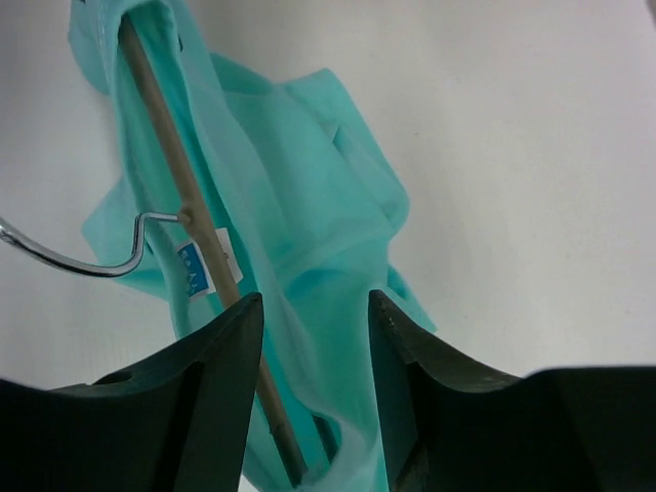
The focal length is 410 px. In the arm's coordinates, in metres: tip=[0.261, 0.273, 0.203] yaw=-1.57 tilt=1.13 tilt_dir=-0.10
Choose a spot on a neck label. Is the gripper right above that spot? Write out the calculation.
Neck label: pixel (195, 269)
Where the gripper would land: (279, 329)
Offset right in the picture ≈ -0.046 m
Offset up in the picture ≈ 0.015 m
Picture right, in the arm's axes = (cos(yaw), sin(yaw)) = (cos(-1.57), sin(-1.57)) = (0.001, -1.000)
Picture up, in the arm's axes = (-sin(yaw), cos(yaw)) = (1.000, 0.001)
Move = offset right × picture right + offset up × picture up = -0.046 × (0.001, -1.000) + 0.015 × (1.000, 0.001) = (0.015, 0.046) m
New position = tip + move = (0.261, 0.273) + (0.015, 0.046) = (0.276, 0.319) m
Distance to move = √(0.015² + 0.046²) = 0.048 m
Lined up (within 0.02 m)? 0.048 ≥ 0.02, so no
